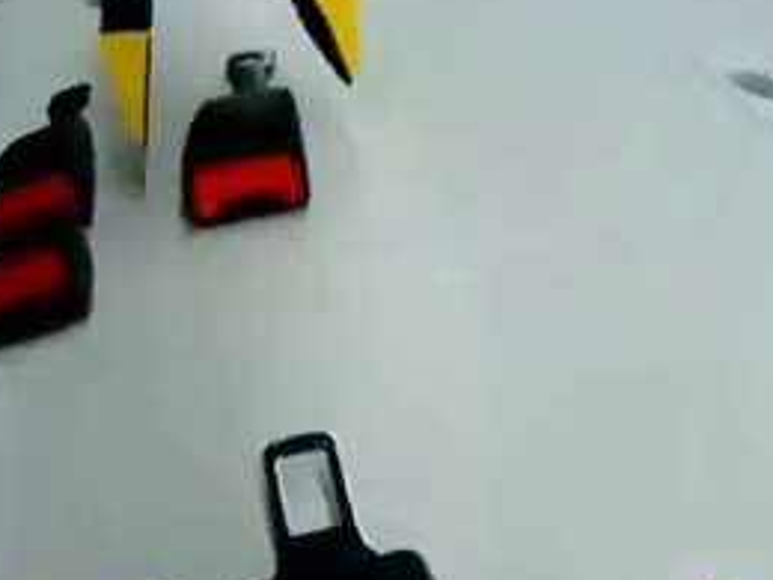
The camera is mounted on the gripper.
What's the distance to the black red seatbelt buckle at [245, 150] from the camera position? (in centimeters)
around 22.3 cm
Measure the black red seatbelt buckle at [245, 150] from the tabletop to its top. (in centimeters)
around 3.2 cm
